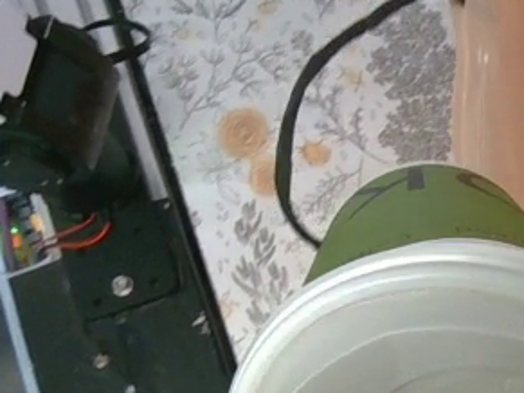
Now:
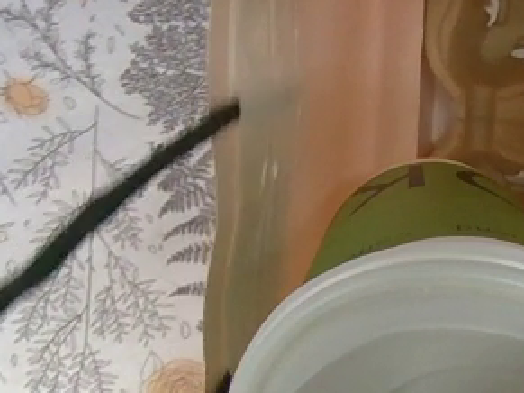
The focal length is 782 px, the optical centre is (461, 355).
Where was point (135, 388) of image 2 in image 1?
hidden
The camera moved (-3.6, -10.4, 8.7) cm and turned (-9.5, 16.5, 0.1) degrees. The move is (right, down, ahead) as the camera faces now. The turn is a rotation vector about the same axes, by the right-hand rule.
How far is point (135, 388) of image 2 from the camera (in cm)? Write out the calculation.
In image 1: hidden, so can't triangulate
Estimated depth ~ 41.1 cm
